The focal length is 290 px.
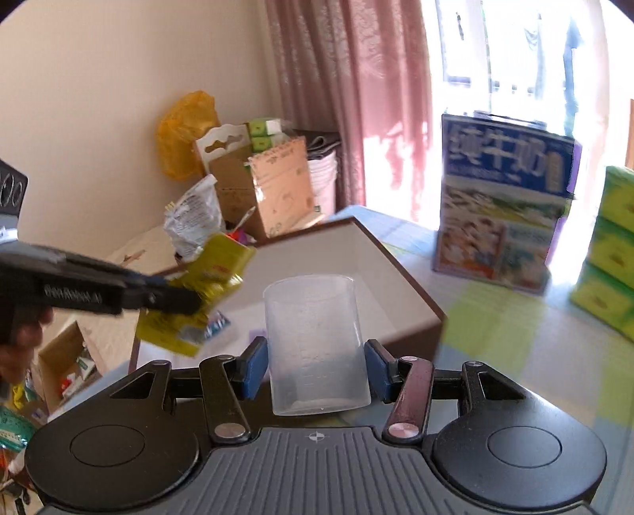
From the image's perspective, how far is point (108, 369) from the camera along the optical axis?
72.1 centimetres

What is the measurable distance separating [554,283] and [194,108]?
1655 millimetres

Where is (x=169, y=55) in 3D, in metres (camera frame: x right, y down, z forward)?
(-0.850, -1.259, 1.196)

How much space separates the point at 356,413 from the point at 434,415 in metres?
0.095

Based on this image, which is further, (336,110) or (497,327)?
(336,110)

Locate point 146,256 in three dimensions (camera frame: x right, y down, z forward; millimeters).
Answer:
(-848, -89, 1302)

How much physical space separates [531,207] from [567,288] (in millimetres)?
208

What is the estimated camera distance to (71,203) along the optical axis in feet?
3.792

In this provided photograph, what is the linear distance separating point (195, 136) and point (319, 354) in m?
1.502

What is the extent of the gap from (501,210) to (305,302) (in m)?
0.388

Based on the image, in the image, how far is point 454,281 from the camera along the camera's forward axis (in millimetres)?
482

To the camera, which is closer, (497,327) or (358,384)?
(358,384)

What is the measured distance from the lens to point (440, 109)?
1.185 m

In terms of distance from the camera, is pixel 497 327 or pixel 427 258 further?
pixel 427 258

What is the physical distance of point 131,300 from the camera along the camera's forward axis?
131 mm

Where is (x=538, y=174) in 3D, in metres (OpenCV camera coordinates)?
(0.313, -0.140, 0.315)

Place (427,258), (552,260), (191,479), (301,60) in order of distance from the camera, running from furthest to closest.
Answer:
(301,60) > (427,258) > (552,260) > (191,479)

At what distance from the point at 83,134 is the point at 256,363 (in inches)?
67.76

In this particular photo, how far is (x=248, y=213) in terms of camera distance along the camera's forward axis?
3.897ft

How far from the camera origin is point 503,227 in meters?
0.393

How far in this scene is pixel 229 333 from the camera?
0.433m

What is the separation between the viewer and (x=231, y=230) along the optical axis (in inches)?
49.56

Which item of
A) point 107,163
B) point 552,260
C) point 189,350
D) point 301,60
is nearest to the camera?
point 189,350
